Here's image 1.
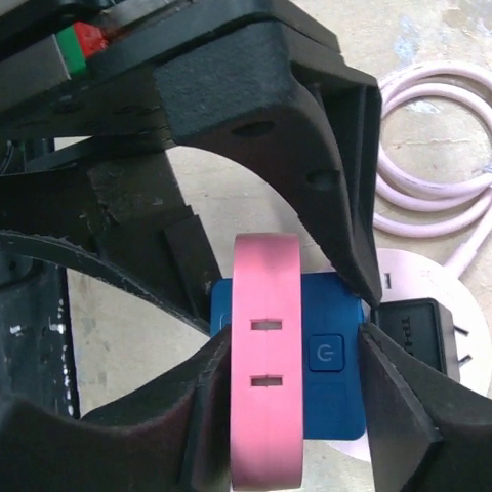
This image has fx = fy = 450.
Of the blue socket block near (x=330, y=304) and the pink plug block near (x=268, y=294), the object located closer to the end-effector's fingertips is the blue socket block.
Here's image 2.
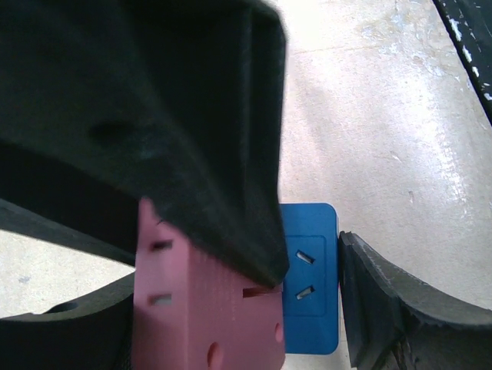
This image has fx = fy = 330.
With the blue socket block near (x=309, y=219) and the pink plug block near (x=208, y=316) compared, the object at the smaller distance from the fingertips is the blue socket block.
